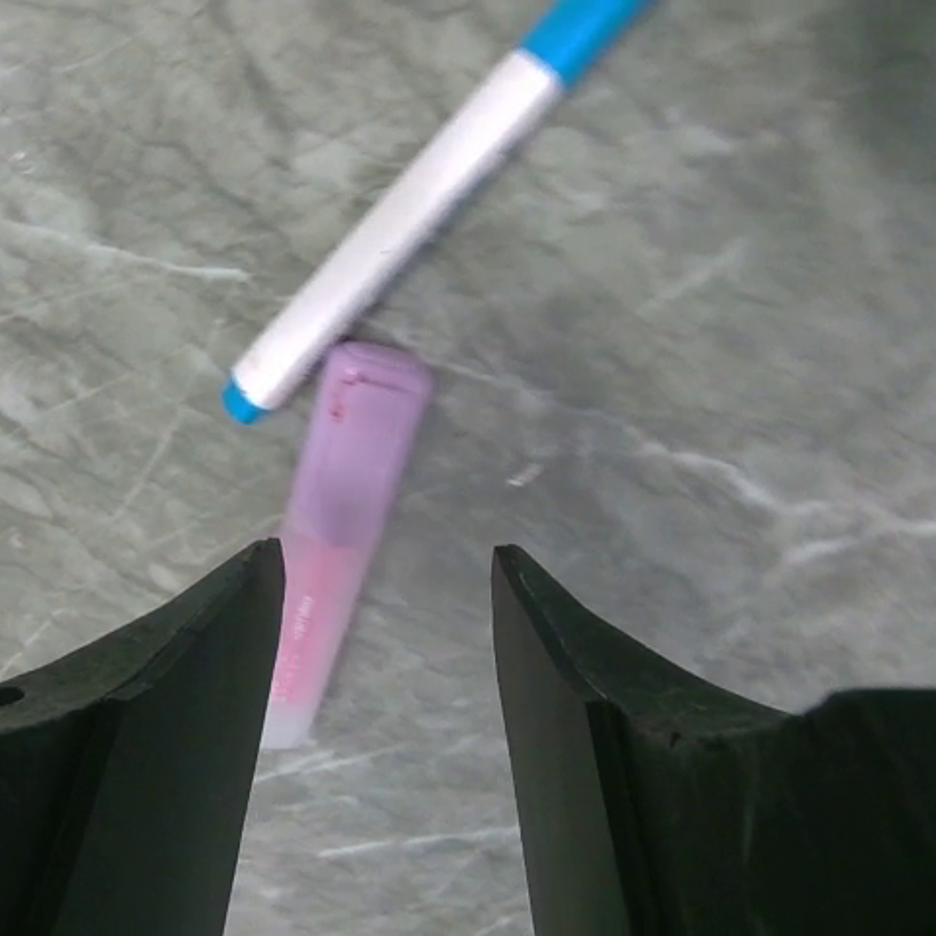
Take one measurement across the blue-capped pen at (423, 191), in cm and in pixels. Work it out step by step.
Actual size ≈ 1.3 cm
Edge pixels: (402, 171), (451, 216)
Size in the image = √((451 - 402)² + (216 - 171)²) = 67 px
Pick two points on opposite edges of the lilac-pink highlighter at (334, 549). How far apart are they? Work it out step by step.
Actual size ≈ 2.2 cm
Edge pixels: (282, 531), (368, 561)
Size in the image = √((368 - 282)² + (561 - 531)²) = 91 px
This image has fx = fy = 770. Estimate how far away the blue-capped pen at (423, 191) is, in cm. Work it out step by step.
Distance = focal length · actual size / size in the image = 770 · 1.3 / 67 = 14.9 cm
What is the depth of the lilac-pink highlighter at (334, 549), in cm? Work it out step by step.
Distance = focal length · actual size / size in the image = 770 · 2.2 / 91 = 18.6 cm
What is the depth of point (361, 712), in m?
0.228
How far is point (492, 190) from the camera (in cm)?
15.9
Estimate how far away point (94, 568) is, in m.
0.192
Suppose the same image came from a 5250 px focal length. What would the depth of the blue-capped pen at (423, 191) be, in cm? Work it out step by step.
Distance = focal length · actual size / size in the image = 5250 · 1.3 / 67 = 101.9 cm
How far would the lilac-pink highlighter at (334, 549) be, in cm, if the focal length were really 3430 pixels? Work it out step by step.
Distance = focal length · actual size / size in the image = 3430 · 2.2 / 91 = 82.9 cm
